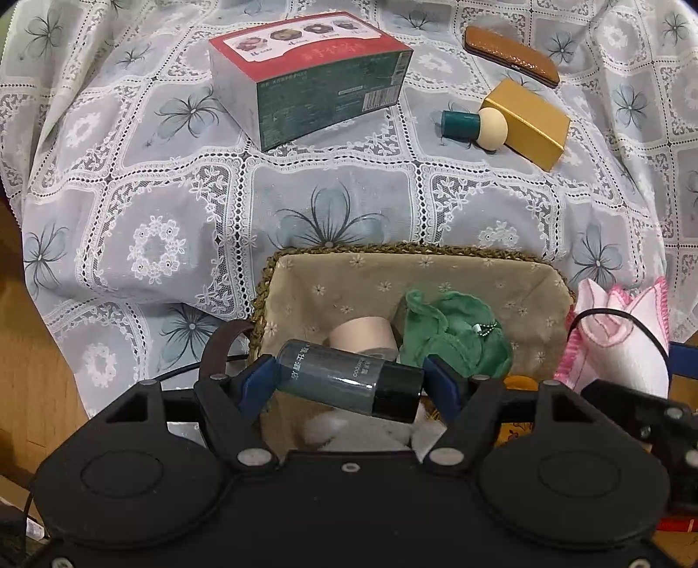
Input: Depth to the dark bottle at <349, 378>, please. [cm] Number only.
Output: 13.4
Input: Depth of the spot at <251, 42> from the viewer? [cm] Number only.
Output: 18.3
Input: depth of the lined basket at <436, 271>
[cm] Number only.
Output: 21.9
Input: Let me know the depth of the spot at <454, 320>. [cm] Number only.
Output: 21.6
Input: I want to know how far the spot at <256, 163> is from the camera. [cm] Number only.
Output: 20.3
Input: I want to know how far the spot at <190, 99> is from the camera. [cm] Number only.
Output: 22.9
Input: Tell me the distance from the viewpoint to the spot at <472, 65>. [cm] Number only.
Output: 32.3
